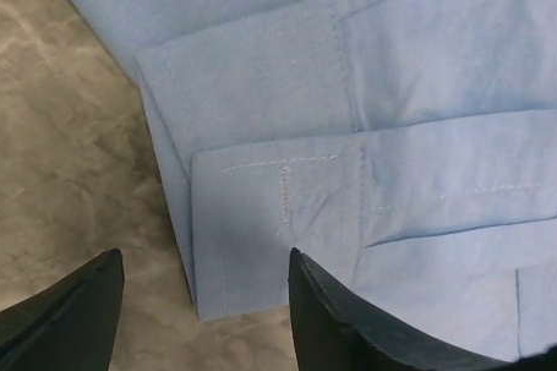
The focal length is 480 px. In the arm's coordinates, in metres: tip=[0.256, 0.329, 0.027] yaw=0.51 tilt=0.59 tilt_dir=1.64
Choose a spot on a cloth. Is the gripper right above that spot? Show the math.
Cloth: pixel (397, 125)
Where the gripper would land: (197, 253)
Gap right in the image ≈ 0.065 m
Gap up in the image ≈ 0.038 m
Image right, in the arm's axes = (cos(yaw), sin(yaw)) = (cos(0.51), sin(0.51)) = (0.873, 0.488)
Image up, in the arm's axes = (-sin(yaw), cos(yaw)) = (-0.488, 0.873)
Move = gap right * image right + gap up * image up = 0.065 * (0.873, 0.488) + 0.038 * (-0.488, 0.873) = (0.038, 0.065) m
New position = tip + move = (0.256, 0.329) + (0.038, 0.065) = (0.294, 0.394) m
Length of the move = sqrt(0.038^2 + 0.065^2) = 0.075 m
Lined up (within 0.02 m)? 0.075 >= 0.02, so no
